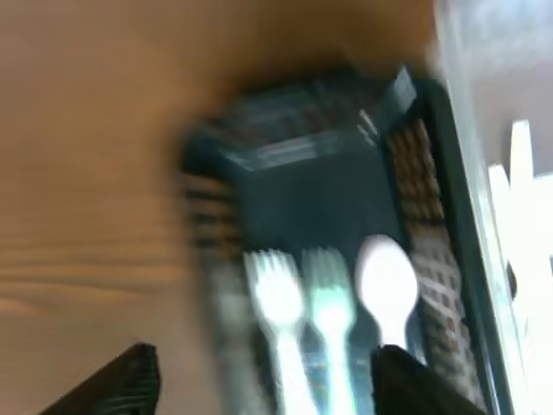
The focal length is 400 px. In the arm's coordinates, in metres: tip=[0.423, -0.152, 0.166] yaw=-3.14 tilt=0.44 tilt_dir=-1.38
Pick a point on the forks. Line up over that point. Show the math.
Forks: at (277, 297)
Spot straight below the gripper: (281, 269)
Offset right in the picture ≈ -0.003 m
Offset up in the picture ≈ -0.019 m
Picture right, in the arm's axes = (cos(yaw), sin(yaw)) = (cos(-3.14), sin(-3.14)) = (-1.000, -0.002)
Picture up, in the arm's axes = (-sin(yaw), cos(yaw)) = (0.002, -1.000)
Move = offset right · picture right + offset up · picture up = -0.003 · (-1.000, -0.002) + (-0.019) · (0.002, -1.000) = (0.003, 0.019) m
Target = tip + move = (0.423, -0.152) + (0.003, 0.019) = (0.426, -0.133) m
Distance to move = √(0.003² + 0.019²) = 0.019 m
Lined up already (within 0.02 m)? 0.019 < 0.02, so yes
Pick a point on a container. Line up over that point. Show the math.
Container: at (232, 124)
Spot straight below the gripper: (281, 269)
Offset right in the picture ≈ -0.035 m
Offset up in the picture ≈ 0.096 m
Picture right, in the arm's axes = (cos(yaw), sin(yaw)) = (cos(-3.14), sin(-3.14)) = (-1.000, -0.002)
Picture up, in the arm's axes = (-sin(yaw), cos(yaw)) = (0.002, -1.000)
Move = offset right · picture right + offset up · picture up = -0.035 · (-1.000, -0.002) + 0.096 · (0.002, -1.000) = (0.035, -0.096) m
Target = tip + move = (0.423, -0.152) + (0.035, -0.096) = (0.458, -0.248) m
Distance to move = √(0.035² + (-0.096)²) = 0.102 m
Lined up already (within 0.02 m)? 0.102 ≥ 0.02, so no
